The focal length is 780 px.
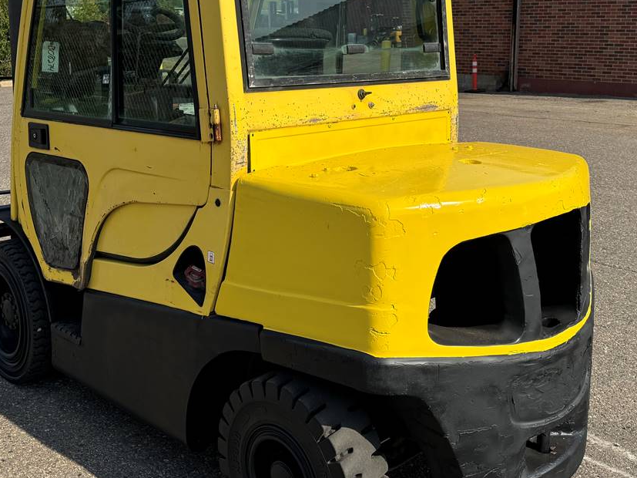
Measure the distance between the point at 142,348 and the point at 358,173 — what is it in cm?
120

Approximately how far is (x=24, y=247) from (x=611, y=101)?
15.3 meters

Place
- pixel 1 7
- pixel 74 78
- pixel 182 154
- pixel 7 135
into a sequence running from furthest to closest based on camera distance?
pixel 1 7 > pixel 7 135 > pixel 74 78 > pixel 182 154

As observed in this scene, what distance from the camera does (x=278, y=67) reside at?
112 inches

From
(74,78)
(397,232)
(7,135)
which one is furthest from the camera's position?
(7,135)

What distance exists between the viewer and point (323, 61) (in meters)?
3.03

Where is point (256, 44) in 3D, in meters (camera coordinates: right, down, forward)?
(-0.22, -0.69, 2.75)

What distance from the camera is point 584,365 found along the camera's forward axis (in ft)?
9.41

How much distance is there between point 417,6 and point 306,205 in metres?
1.40

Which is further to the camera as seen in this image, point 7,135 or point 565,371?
point 7,135

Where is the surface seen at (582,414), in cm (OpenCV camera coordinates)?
(97, 64, 292)

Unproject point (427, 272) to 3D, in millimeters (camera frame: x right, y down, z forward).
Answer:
(330, 100, 2393)

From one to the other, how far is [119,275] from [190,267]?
485 mm

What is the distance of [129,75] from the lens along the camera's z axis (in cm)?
313

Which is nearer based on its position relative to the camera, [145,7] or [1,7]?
[145,7]

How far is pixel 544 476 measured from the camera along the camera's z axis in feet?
8.95

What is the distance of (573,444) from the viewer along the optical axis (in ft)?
9.38

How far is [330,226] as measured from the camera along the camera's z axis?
2.41 meters

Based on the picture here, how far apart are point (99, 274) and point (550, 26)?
669 inches

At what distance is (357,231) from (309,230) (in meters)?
0.19

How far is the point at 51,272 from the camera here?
3.78 meters

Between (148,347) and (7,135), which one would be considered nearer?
(148,347)

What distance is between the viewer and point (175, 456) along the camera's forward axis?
3.54 meters
